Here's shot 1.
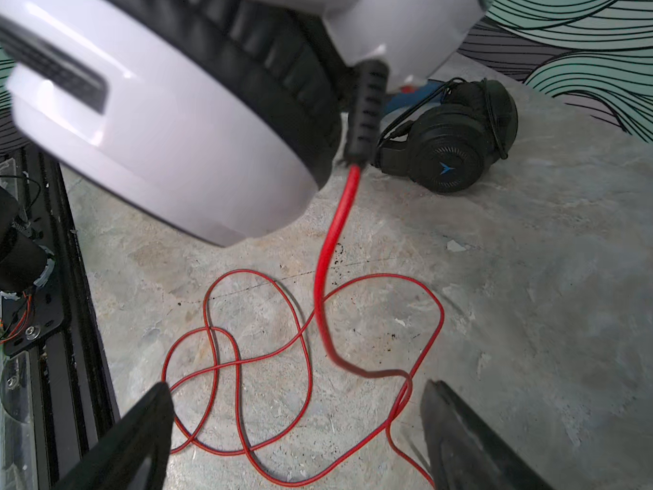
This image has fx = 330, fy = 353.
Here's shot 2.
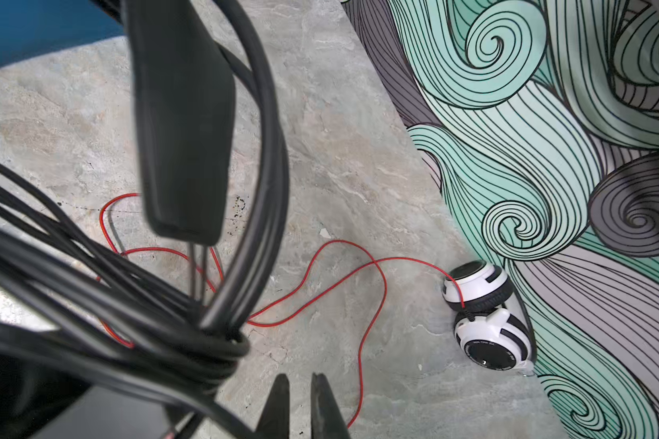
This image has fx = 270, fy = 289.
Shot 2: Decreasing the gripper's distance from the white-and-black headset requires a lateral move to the right.
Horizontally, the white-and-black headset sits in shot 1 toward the left.
